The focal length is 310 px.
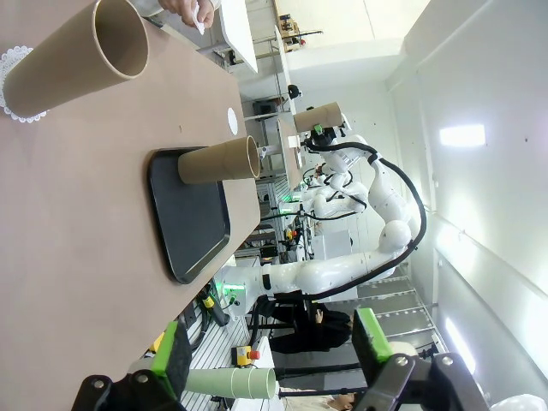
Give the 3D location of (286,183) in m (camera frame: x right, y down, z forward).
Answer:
(0.126, -0.253, 3.030)

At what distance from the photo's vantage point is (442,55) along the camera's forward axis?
9.472ft

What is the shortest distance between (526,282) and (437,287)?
7.089ft

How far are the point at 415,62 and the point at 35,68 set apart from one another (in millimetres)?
4465

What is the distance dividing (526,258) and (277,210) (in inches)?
85.94

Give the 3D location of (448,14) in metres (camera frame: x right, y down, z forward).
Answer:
(1.832, -2.039, 2.428)

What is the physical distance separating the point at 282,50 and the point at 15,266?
3726 millimetres

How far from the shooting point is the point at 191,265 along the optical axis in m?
0.626

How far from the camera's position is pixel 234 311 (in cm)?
111.5

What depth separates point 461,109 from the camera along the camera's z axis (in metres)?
2.762

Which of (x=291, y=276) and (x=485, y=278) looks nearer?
(x=291, y=276)

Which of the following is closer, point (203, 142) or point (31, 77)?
point (31, 77)

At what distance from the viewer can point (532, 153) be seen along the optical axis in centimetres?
176.4

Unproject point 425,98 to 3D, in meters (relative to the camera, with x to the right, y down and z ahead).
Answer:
(2.039, -1.500, 3.658)

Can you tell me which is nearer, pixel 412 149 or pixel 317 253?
pixel 317 253

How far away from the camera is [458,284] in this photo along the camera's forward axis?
333.6 centimetres

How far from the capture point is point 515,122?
6.272 feet

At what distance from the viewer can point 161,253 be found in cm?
52.5

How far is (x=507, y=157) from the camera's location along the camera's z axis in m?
2.118

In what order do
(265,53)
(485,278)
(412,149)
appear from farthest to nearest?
(412,149) → (265,53) → (485,278)

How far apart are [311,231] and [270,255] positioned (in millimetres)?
776

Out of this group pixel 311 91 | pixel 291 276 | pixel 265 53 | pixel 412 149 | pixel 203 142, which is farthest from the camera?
pixel 311 91

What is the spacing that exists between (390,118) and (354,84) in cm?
87.7
